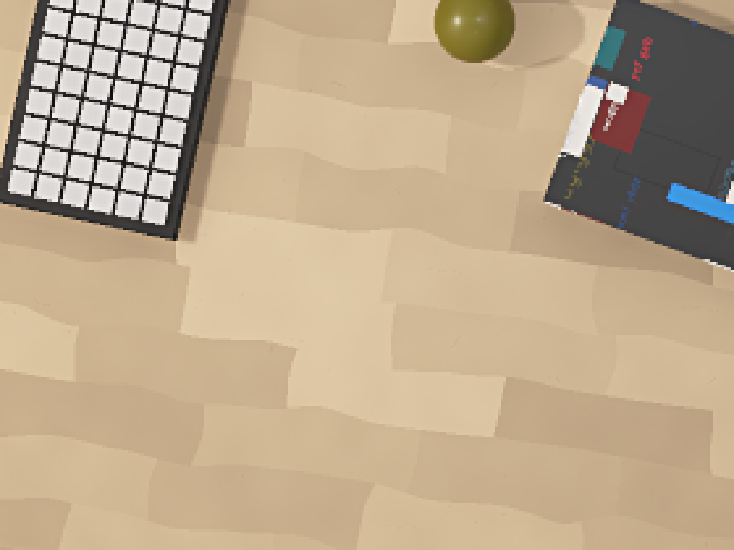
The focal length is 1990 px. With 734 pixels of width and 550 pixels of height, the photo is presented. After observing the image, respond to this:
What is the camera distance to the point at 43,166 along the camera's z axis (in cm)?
139.7

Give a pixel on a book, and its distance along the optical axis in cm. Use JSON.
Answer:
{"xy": [732, 153], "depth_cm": 136.0}

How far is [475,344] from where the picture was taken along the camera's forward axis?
140.9 centimetres

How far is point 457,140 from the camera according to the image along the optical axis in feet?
4.59

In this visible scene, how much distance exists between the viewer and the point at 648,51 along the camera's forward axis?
1.36 m

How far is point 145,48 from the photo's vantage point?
4.556 ft
